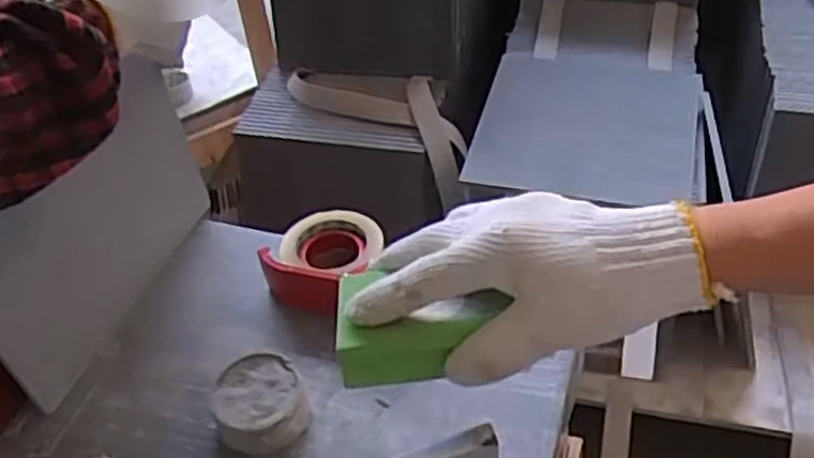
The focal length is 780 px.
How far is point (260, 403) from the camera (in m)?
0.69
